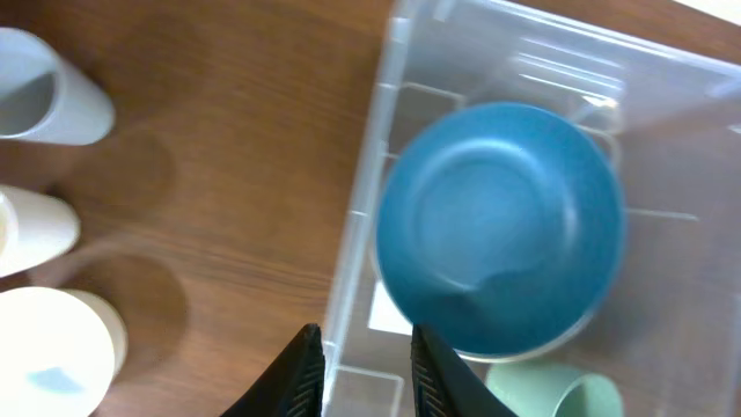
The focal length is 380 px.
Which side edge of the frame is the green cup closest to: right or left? Right
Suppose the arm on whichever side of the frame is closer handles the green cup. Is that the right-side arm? Yes
